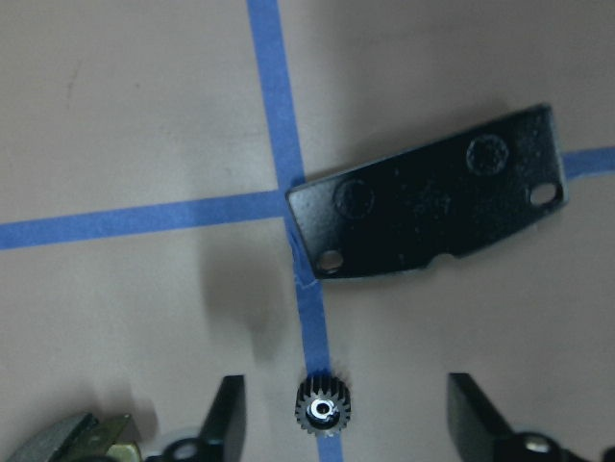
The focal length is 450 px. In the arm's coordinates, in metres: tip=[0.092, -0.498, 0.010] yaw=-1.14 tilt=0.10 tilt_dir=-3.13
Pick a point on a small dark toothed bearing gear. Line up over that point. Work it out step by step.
Small dark toothed bearing gear: pixel (323, 397)
Going straight down, the gripper lands at: (343, 368)
Offset right in the image ≈ -0.008 m
Offset up in the image ≈ -0.007 m
Image right, in the arm's axes = (cos(yaw), sin(yaw)) = (cos(-1.14), sin(-1.14)) = (0.418, -0.909)
Image up, in the arm's axes = (-sin(yaw), cos(yaw)) = (0.909, 0.418)
Move = offset right × image right + offset up × image up = -0.008 × (0.418, -0.909) + (-0.007) × (0.909, 0.418) = (-0.010, 0.004) m
Goal = tip + move = (0.092, -0.498) + (-0.010, 0.004) = (0.082, -0.494) m
Length of the move = √((-0.010)² + 0.004²) = 0.011 m
Already lined up (within 0.02 m)? 0.011 < 0.02, so yes
